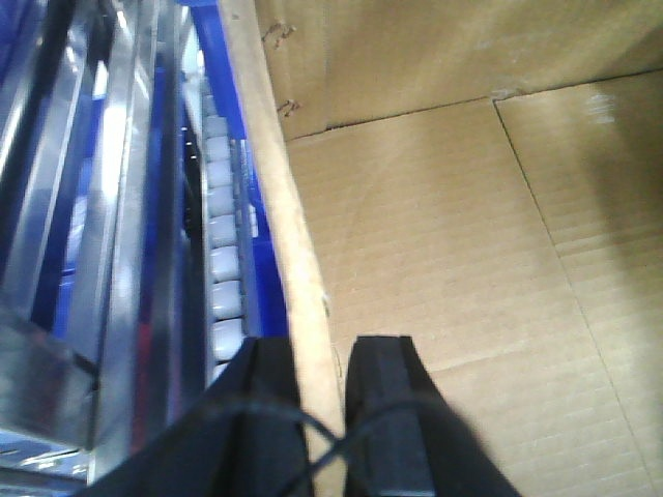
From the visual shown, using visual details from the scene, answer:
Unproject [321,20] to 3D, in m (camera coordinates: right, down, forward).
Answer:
(-0.001, -0.101, 0.252)

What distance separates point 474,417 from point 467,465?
0.22m

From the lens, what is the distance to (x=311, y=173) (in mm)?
336

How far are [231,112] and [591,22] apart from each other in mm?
336

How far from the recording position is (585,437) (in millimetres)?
273

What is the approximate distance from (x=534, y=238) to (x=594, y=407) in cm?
9.8

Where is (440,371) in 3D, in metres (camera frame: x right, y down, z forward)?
(0.066, 0.082, 0.288)

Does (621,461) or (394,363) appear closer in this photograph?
(394,363)

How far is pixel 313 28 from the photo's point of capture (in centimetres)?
25.7

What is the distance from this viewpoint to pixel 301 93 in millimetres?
304

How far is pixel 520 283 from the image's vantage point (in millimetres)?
299

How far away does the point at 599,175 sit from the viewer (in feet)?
1.09

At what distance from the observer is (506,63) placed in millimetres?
321

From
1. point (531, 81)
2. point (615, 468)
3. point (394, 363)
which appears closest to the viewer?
point (394, 363)

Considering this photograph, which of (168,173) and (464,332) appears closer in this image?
(464,332)

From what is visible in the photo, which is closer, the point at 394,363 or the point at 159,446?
the point at 159,446

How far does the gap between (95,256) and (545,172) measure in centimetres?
34.0

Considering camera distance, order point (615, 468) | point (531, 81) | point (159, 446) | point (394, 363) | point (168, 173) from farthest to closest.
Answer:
1. point (168, 173)
2. point (531, 81)
3. point (615, 468)
4. point (394, 363)
5. point (159, 446)

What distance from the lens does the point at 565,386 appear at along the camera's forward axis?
0.28 m

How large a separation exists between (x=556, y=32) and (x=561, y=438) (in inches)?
8.98

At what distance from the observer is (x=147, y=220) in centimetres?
42.6

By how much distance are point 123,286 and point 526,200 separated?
300mm

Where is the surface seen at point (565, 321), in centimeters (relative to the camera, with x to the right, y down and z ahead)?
(13.7, 5.4, 29.2)
